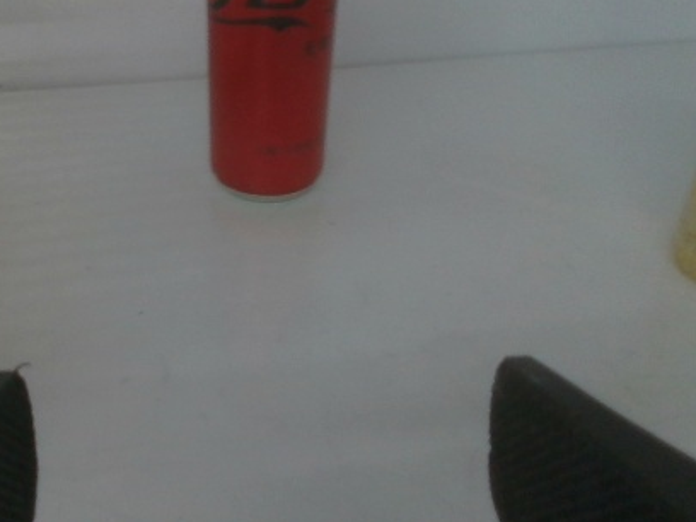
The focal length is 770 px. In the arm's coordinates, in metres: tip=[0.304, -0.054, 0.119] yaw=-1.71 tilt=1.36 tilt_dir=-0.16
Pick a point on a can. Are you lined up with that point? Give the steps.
Can: pixel (273, 57)
Where the gripper would land if lowered vertically: below the picture
Offset right in the picture ≈ 0.016 m
Offset up in the picture ≈ 0.218 m
Picture right, in the arm's axes = (cos(yaw), sin(yaw)) = (cos(-1.71), sin(-1.71)) = (-0.139, -0.990)
Picture up, in the arm's axes = (-sin(yaw), cos(yaw)) = (0.990, -0.139)
Move = offset right × picture right + offset up × picture up = 0.016 × (-0.139, -0.990) + 0.218 × (0.990, -0.139) = (0.214, -0.046) m
New position = tip + move = (0.304, -0.054) + (0.214, -0.046) = (0.518, -0.100) m
Length of the move = √(0.214² + (-0.046)²) = 0.219 m
Lined up (within 0.02 m)? 0.219 ≥ 0.02, so no
